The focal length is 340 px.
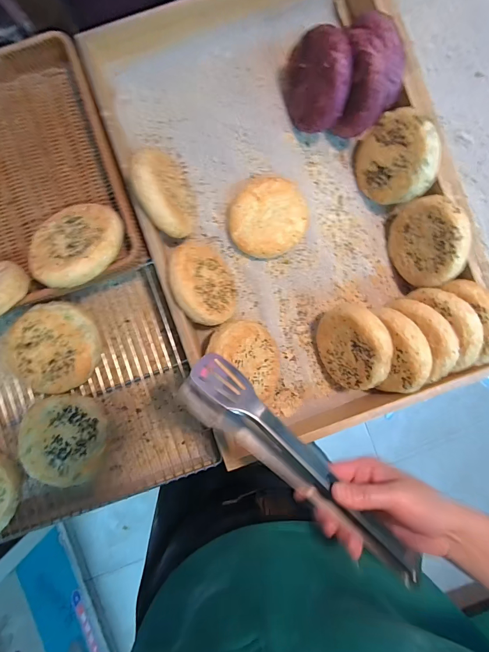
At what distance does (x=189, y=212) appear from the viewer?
1.576 feet

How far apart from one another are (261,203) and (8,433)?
49.5 cm

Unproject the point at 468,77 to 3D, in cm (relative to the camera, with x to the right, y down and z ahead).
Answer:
(35.7, -39.6, 53.5)

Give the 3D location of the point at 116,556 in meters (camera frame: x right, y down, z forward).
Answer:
(-0.488, 0.878, 1.280)

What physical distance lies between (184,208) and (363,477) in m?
0.40

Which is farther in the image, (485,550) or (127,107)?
(127,107)

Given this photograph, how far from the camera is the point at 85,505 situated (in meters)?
0.48

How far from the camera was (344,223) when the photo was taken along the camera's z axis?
524 mm

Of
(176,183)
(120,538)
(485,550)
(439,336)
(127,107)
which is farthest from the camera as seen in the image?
(120,538)

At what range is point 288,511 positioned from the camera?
0.42 metres

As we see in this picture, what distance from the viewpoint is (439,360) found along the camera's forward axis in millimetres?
416

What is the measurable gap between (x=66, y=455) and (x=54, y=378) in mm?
101

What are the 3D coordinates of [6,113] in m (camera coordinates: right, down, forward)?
(-0.331, -0.296, 0.468)

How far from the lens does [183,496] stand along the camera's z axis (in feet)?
2.00

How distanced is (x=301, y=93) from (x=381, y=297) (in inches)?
12.59

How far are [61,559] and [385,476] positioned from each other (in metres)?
1.28

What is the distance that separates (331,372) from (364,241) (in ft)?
0.69

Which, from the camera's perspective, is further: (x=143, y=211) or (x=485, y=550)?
(x=143, y=211)

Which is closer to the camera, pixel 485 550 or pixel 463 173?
pixel 485 550

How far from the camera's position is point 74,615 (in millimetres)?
1125

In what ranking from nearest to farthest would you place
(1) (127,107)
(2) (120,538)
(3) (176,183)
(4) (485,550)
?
1. (4) (485,550)
2. (3) (176,183)
3. (1) (127,107)
4. (2) (120,538)

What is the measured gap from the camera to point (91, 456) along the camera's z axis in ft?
1.45

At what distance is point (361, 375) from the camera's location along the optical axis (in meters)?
0.44
